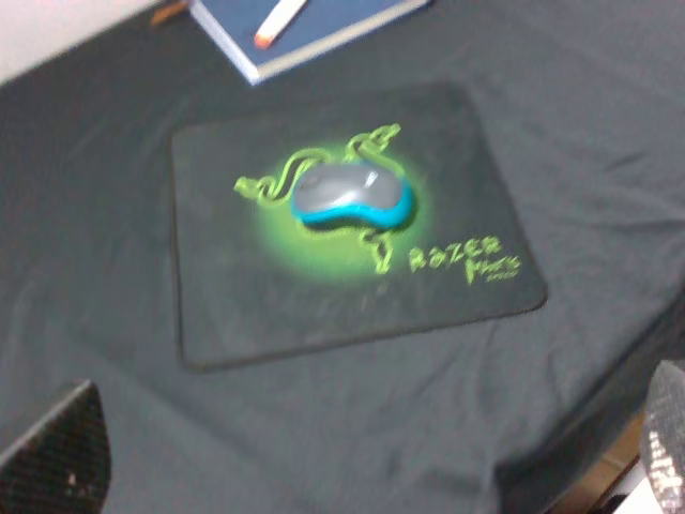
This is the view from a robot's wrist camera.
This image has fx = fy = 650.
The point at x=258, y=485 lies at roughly 40.7 cm from the camera.
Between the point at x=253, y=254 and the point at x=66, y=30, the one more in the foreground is the point at x=253, y=254.
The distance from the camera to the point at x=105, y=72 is 61.2 cm.
